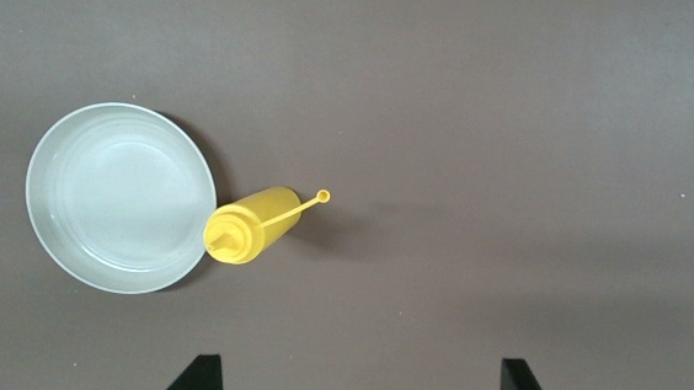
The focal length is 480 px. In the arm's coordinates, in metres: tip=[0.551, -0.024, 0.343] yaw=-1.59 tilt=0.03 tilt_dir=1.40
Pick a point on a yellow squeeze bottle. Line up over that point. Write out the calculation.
Yellow squeeze bottle: pixel (241, 229)
Spot straight below the gripper: (392, 215)
Offset right in the picture ≈ -0.109 m
Offset up in the picture ≈ 0.013 m (measured parallel to the ground, though from here the point appears below the landing spot)
Picture right, in the arm's axes = (cos(yaw), sin(yaw)) = (cos(-1.59), sin(-1.59)) = (-0.019, -1.000)
Picture up, in the arm's axes = (-sin(yaw), cos(yaw)) = (1.000, -0.019)
Move = offset right × picture right + offset up × picture up = -0.109 × (-0.019, -1.000) + 0.013 × (1.000, -0.019) = (0.015, 0.109) m
Goal = tip + move = (0.551, -0.024) + (0.015, 0.109) = (0.566, 0.085) m
Length of the move = √(0.015² + 0.109²) = 0.110 m
Lined up already (within 0.02 m)? 0.110 ≥ 0.02, so no
